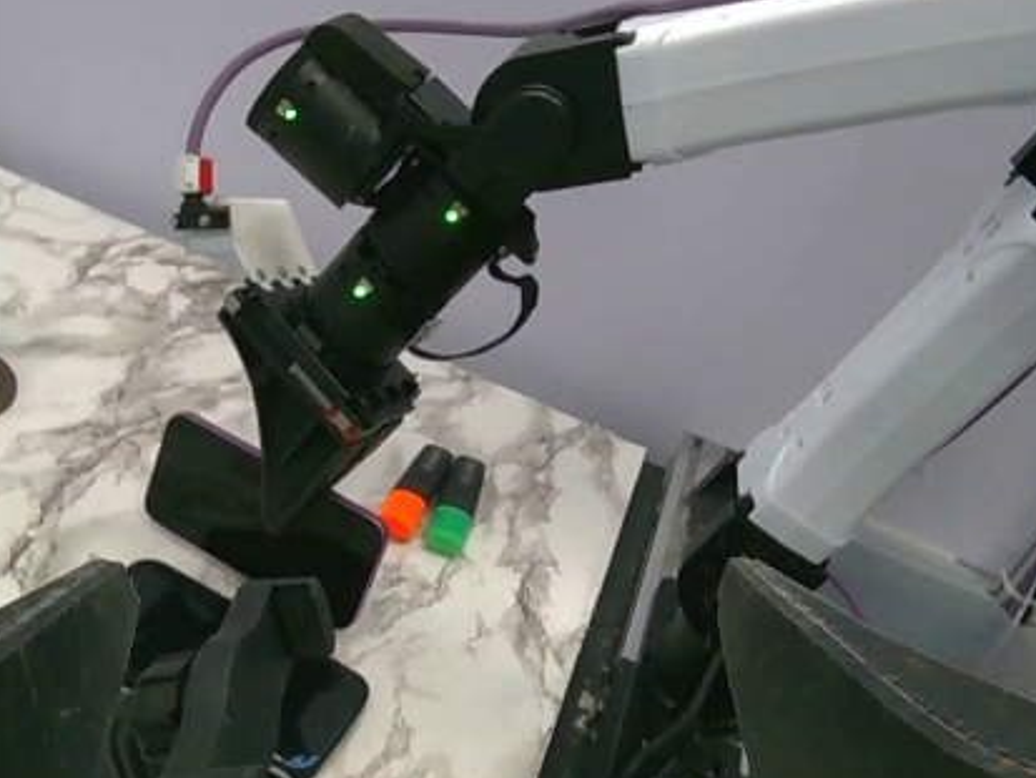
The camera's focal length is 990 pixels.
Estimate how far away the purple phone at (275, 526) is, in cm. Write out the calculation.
Actual size ≈ 14.2 cm
Edge pixels: (156, 461), (369, 579)
Size in pixels = √((369 − 156)² + (579 − 461)²) = 244 px
Depth = focal length × actual size ÷ size in pixels = 990 × 14.2 ÷ 244 = 57.6 cm
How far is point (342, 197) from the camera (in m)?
0.45
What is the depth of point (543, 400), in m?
0.88
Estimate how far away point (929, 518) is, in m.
0.81
